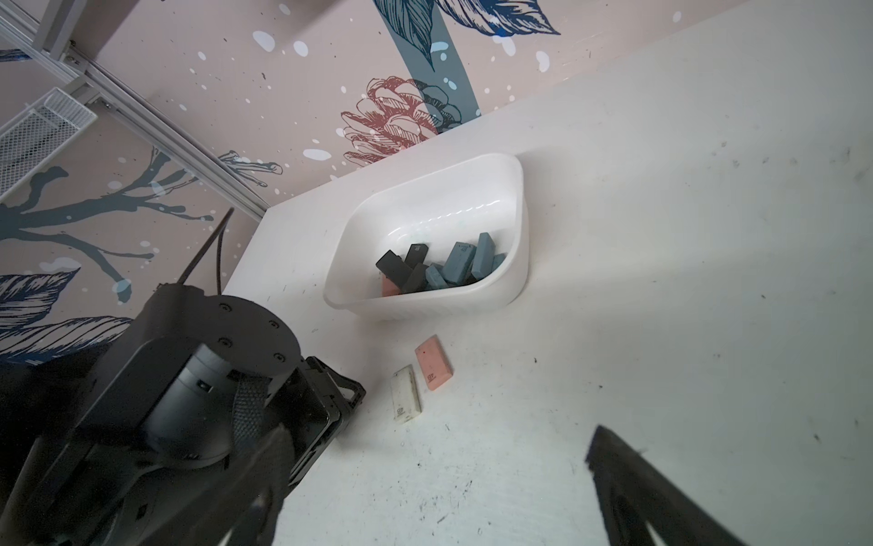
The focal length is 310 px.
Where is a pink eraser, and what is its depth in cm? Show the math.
Position in the image: (428, 353)
Edges: (424, 342), (442, 384)
Apparent size = sqrt((442 - 424)**2 + (384 - 342)**2) = 46 px
True size ~ 4.5 cm
Distance = focal length * true size / apparent size = 310 * 4.5 / 46 = 30.3 cm
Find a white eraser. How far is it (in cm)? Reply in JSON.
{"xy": [404, 393], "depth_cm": 30.5}
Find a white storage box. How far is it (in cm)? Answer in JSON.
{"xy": [465, 199], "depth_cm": 38.5}
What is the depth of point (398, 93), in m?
0.543
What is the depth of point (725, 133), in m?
0.282
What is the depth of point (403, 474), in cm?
27.5
